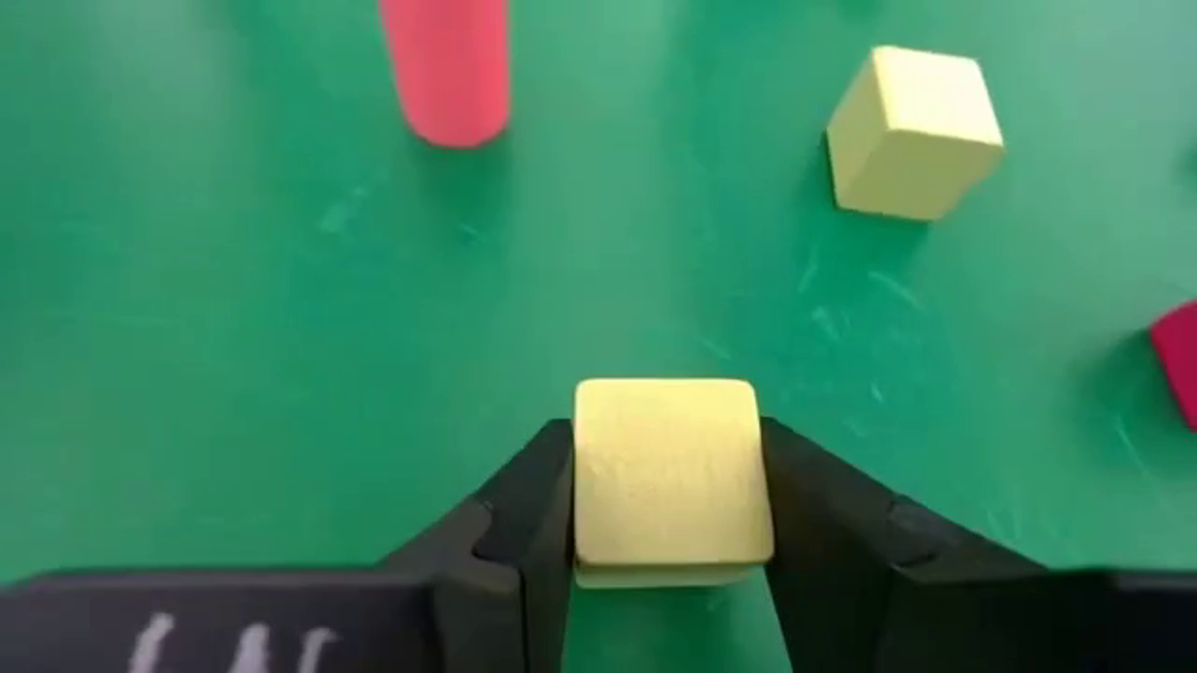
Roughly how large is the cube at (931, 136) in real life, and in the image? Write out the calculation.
True size ≈ 4.4 cm
Opposite edges: (830, 122), (1002, 147)
Size in the image = √((1002 - 830)² + (147 - 122)²) = 174 px
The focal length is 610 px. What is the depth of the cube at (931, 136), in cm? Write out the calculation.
Depth = focal length × true size / size in the image = 610 × 4.4 / 174 = 15.4 cm
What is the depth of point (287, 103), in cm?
16.6
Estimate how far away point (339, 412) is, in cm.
12.8
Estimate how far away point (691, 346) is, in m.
0.141
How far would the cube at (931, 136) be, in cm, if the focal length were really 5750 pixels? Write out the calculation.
Depth = focal length × true size / size in the image = 5750 × 4.4 / 174 = 145.4 cm
